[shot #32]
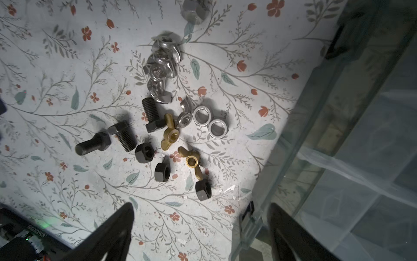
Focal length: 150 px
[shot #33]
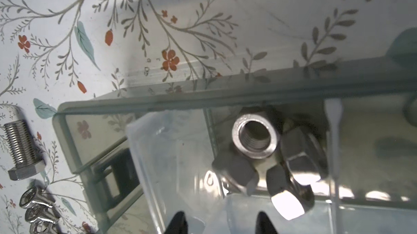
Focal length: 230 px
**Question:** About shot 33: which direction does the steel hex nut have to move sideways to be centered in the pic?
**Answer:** left

